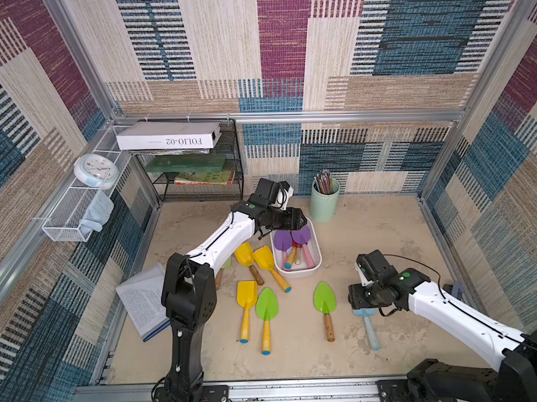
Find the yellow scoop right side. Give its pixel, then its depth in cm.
(288, 265), 95.7 cm
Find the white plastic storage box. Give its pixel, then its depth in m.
(316, 256), 1.005 m
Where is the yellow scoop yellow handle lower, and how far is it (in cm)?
(247, 292), 93.4 cm
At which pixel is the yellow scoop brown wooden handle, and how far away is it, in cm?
(244, 253), 104.0 cm
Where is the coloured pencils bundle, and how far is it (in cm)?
(323, 179), 104.7 cm
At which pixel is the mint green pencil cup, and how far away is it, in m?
(323, 205), 1.080 m
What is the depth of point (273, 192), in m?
0.75
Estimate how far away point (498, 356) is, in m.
0.43
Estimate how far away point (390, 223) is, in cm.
113.4
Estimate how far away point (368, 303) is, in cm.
75.0
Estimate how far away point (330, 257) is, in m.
1.05
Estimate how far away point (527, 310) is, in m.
0.76
